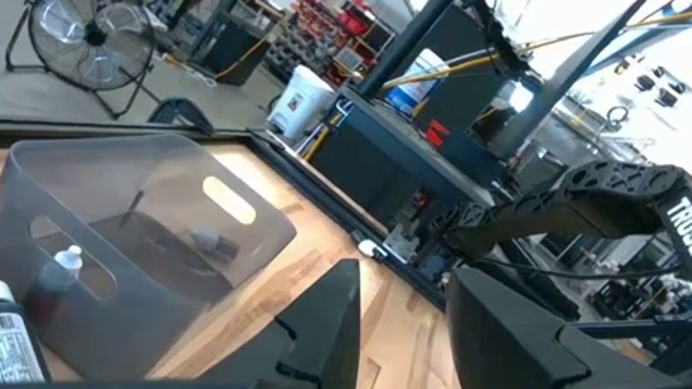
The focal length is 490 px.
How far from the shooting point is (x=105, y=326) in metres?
0.268

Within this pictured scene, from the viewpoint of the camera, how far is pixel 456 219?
29.61 inches

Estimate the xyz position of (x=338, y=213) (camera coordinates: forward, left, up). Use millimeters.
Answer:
(795, 12, -31)

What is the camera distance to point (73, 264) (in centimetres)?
26.5

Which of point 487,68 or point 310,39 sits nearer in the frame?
point 487,68

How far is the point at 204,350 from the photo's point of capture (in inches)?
14.02

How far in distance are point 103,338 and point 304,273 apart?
0.306 meters

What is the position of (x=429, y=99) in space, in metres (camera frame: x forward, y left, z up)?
(1.399, -0.243, 0.275)

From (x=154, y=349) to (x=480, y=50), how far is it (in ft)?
3.975

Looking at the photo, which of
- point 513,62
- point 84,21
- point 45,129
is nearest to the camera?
point 45,129

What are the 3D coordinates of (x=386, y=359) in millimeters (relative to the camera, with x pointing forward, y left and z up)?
(503, -42, -173)

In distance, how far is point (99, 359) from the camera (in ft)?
0.897

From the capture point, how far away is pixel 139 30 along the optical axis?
203.4cm

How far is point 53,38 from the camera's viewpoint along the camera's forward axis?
1.848 m

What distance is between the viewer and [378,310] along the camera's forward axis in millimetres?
586

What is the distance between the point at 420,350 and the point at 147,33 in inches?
77.05

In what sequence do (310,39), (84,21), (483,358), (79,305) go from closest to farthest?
(483,358)
(79,305)
(84,21)
(310,39)

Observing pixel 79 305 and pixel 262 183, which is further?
pixel 262 183

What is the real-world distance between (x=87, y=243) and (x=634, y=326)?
729mm

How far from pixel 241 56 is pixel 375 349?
322.9 centimetres

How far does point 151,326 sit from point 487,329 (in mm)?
232

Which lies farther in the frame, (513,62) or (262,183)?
(513,62)

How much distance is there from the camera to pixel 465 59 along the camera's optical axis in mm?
1303
